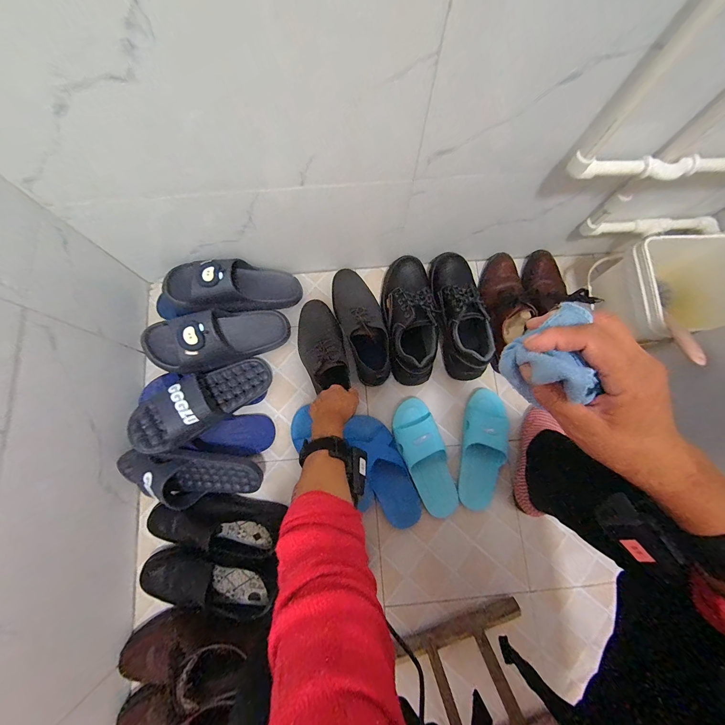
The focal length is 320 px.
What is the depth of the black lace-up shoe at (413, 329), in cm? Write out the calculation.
Opposite edges: (399, 258), (420, 384)
Physical span across the view ≈ 28.0 cm
Apparent span = √((420 − 399)² + (384 − 258)²) = 128 px
Distance from the camera = focal length × physical span ÷ apparent span = 320 × 28.0 ÷ 128 = 70.0 cm
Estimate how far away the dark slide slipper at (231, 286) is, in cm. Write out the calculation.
Opposite edges: (162, 288), (299, 281)
Physical span across the view ≈ 29.4 cm
Apparent span = √((299 − 162)² + (288 − 281)²) = 137 px
Distance from the camera = focal length × physical span ÷ apparent span = 320 × 29.4 ÷ 137 = 68.7 cm
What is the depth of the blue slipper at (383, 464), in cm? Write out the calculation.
Opposite edges: (355, 415), (404, 529)
Physical span across the view ≈ 26.4 cm
Apparent span = √((404 − 355)² + (529 − 415)²) = 124 px
Distance from the camera = focal length × physical span ÷ apparent span = 320 × 26.4 ÷ 124 = 68.1 cm
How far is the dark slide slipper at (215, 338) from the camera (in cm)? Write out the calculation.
Opposite edges: (145, 355), (288, 320)
Physical span across the view ≈ 31.1 cm
Apparent span = √((288 − 145)² + (355 − 320)²) = 147 px
Distance from the camera = focal length × physical span ÷ apparent span = 320 × 31.1 ÷ 147 = 67.7 cm
